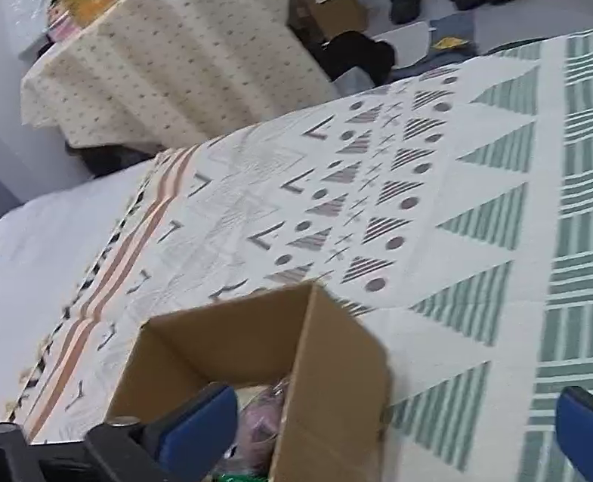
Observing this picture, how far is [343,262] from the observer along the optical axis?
47.5cm

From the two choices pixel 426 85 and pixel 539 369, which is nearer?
pixel 539 369

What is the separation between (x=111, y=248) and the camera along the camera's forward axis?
2.586 feet

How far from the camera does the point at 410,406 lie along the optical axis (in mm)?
331

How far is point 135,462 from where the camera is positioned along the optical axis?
8.0 cm

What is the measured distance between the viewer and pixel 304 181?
0.62m

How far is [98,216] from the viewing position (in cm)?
90.5

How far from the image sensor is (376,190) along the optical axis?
0.52 metres

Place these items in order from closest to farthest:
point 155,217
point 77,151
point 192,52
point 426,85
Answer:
point 426,85 → point 155,217 → point 192,52 → point 77,151

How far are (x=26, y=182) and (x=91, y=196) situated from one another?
928 millimetres

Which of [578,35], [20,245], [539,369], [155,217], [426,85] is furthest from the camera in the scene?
[20,245]

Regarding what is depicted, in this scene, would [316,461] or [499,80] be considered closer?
[316,461]

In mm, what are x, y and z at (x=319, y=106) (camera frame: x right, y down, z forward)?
(27, -170, 705)

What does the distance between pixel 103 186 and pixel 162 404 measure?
699 millimetres

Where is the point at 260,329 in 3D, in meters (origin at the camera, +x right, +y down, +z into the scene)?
(-0.023, 0.055, 0.349)

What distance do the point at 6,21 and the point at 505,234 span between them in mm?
1806

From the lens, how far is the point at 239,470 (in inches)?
12.89

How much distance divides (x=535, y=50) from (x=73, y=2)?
75.9 cm

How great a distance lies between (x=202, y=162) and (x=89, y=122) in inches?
12.42

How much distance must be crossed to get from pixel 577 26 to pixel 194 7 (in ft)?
3.44

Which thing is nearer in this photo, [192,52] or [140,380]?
[140,380]

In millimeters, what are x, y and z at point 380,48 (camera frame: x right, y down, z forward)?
(246, -598, 1667)

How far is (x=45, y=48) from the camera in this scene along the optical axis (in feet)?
5.23
